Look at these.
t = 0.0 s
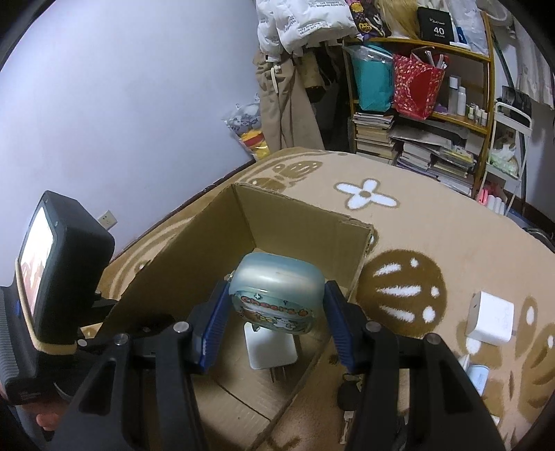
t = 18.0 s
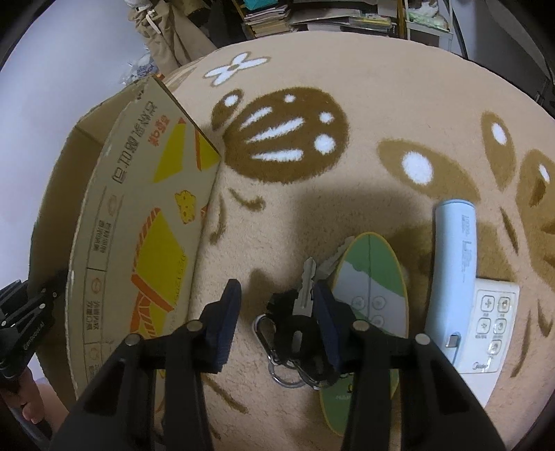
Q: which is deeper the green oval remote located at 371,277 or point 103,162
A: the green oval remote located at 371,277
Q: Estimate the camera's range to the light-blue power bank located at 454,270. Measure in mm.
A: 88 mm
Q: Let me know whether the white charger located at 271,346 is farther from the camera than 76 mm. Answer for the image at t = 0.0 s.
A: yes
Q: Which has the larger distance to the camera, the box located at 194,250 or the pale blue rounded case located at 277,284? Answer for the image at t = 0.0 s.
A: the box
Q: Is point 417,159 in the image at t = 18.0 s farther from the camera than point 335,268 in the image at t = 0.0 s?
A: no
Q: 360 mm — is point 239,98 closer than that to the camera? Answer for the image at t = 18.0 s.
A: yes
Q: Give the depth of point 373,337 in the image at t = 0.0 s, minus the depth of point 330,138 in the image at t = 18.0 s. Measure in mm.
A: -92 mm
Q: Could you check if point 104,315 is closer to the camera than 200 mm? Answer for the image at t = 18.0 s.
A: yes
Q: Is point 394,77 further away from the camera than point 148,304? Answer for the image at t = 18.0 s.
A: yes
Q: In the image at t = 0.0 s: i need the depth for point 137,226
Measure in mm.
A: 1028 mm
